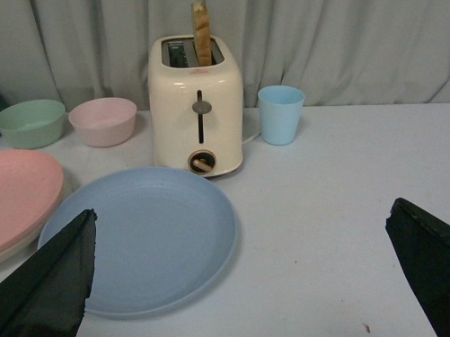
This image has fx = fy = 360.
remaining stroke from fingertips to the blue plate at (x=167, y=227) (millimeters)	252
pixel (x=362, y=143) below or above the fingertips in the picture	above
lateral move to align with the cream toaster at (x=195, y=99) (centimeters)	1.4 left
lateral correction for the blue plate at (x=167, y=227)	left
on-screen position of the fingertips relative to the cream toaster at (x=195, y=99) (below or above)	below
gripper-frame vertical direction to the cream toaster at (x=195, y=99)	down
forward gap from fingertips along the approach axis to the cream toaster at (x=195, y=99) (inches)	13.6
